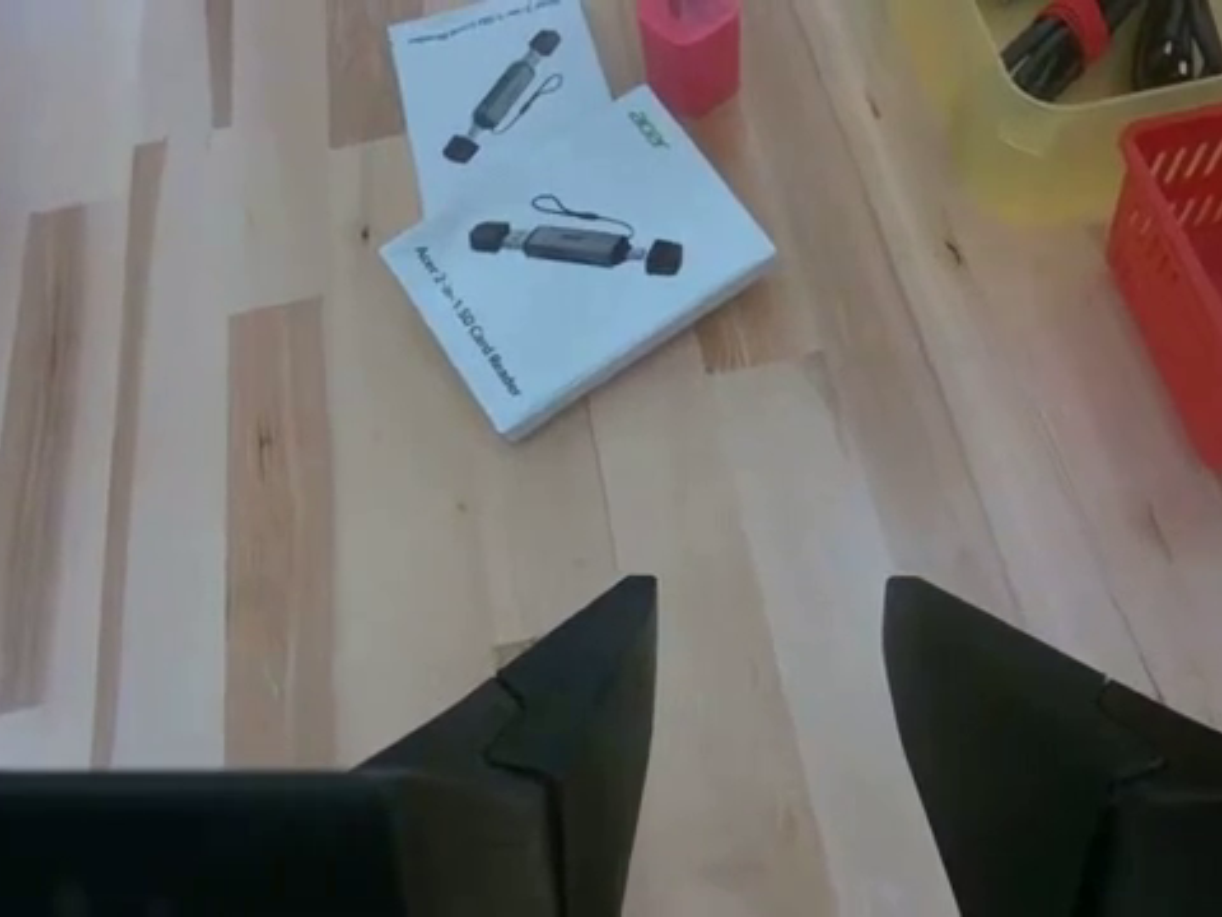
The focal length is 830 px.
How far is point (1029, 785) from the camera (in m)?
0.070
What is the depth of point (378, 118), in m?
0.357
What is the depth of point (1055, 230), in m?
0.313
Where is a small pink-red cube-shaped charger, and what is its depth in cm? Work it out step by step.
Pixel: (711, 49)
Endpoints: (645, 58), (739, 58)
Size in the image = 739 − 645 = 94 px
Physical size ≈ 3.7 cm
Depth = focal length × physical size / size in the image = 830 × 3.7 / 94 = 32.7 cm
